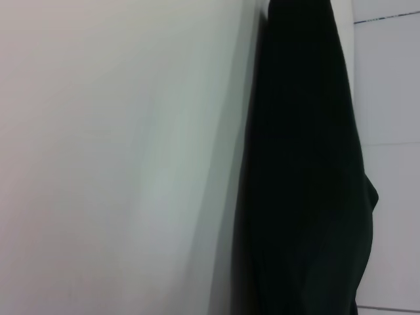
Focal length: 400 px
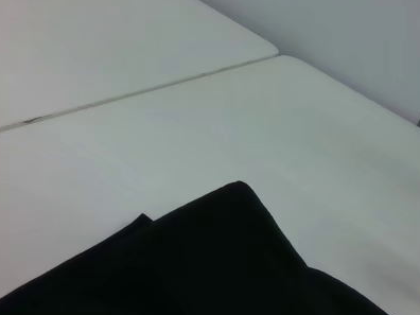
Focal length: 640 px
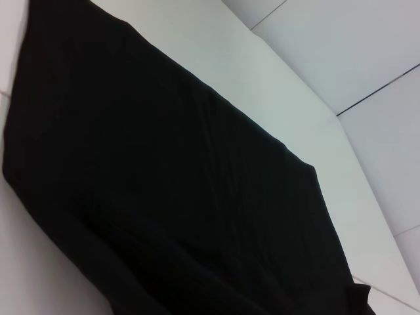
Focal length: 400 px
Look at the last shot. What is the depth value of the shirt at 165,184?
About 354 millimeters.
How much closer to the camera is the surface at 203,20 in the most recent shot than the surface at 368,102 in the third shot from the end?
339 millimeters.
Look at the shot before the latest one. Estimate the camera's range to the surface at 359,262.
About 485 millimeters.
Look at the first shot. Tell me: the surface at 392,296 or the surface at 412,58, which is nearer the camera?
The surface at 392,296.
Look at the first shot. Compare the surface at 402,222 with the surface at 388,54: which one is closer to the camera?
The surface at 402,222.
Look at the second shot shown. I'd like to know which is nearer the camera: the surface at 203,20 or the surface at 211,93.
The surface at 211,93.
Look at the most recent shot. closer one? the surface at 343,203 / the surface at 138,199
The surface at 138,199.
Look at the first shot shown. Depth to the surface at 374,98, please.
About 1015 millimeters.
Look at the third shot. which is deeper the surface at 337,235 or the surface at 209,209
The surface at 337,235.
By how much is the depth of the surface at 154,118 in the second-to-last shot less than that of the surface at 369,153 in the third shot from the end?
406 millimeters.
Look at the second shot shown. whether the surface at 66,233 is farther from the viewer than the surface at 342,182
No.
